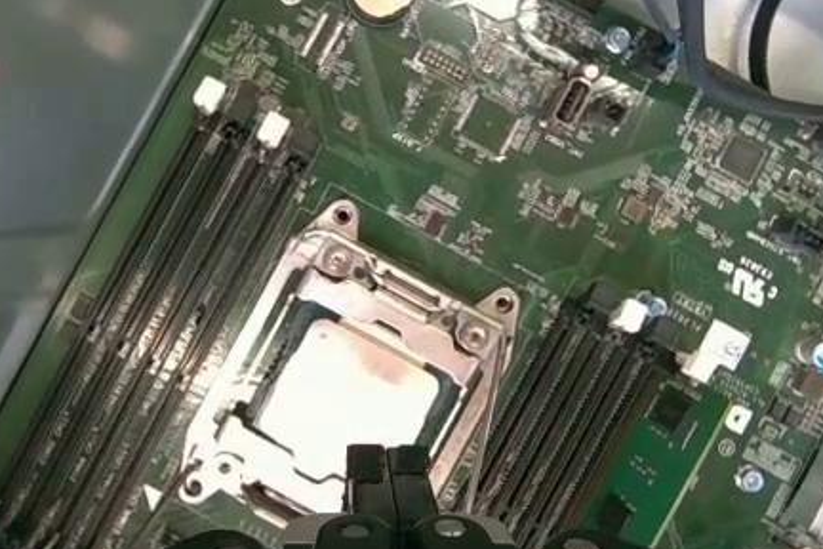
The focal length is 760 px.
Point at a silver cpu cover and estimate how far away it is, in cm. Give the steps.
Pixel: (353, 351)
Edge pixels: (239, 336), (464, 453)
Size in pixels = √((464 - 239)² + (453 - 336)²) = 254 px
Actual size ≈ 7.6 cm
Depth = focal length × actual size / size in pixels = 760 × 7.6 / 254 = 22.7 cm
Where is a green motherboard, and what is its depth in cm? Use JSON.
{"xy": [709, 313], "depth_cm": 23.1}
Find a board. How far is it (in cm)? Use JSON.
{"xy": [658, 197], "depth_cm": 23.0}
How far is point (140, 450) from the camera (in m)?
0.227
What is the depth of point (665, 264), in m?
0.231
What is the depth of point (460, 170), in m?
0.230
